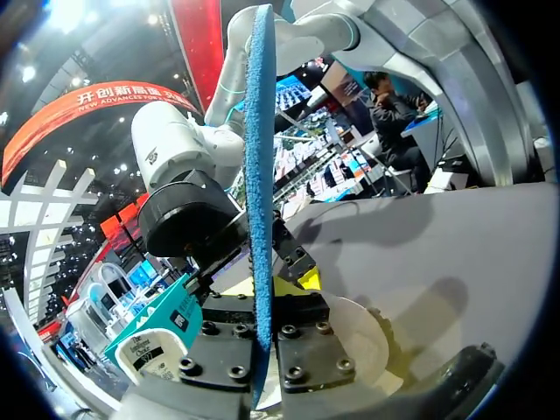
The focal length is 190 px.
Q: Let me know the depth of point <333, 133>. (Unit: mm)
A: Close to 2087 millimetres.
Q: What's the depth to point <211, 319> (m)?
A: It's 0.07 metres away.
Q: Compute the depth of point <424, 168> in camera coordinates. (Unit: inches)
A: Roughly 36 inches.
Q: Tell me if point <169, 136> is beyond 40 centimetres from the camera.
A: no
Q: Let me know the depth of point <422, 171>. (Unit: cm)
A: Depth: 95 centimetres.
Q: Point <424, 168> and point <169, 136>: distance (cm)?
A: The distance is about 136 centimetres.
